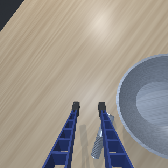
Please give distance of the bolt at (99, 141) from the bowl at (163, 105).
0.093 meters
Is it the bolt at (99, 141) or the spot at pixel (2, 123) that's farther from the camera?
the spot at pixel (2, 123)
is the bowl at (163, 105) behind the spot at pixel (47, 80) depth-wise
no
How far away does the spot at pixel (147, 83) sit from the point where this was shot?
0.138 meters
i need the depth for the spot at pixel (65, 67)
0.189 meters
From where the camera is, is the spot at pixel (30, 139) the more distant one compared to the spot at pixel (133, 73)?
yes
The spot at pixel (92, 45) — depth?
0.182 meters
Based on this photo, what's the distance between the spot at pixel (147, 83) and the spot at pixel (92, 45)?
0.108 meters
